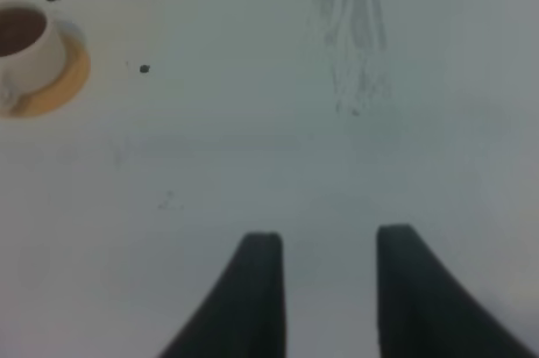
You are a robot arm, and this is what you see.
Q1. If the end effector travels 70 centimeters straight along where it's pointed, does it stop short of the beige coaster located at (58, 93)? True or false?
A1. false

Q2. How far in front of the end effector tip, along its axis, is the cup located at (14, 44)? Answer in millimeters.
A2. 322 millimeters.

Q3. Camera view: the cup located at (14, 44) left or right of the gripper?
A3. Should be left.

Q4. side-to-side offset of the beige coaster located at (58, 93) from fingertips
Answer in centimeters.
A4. From here, 15.2 centimeters to the left.

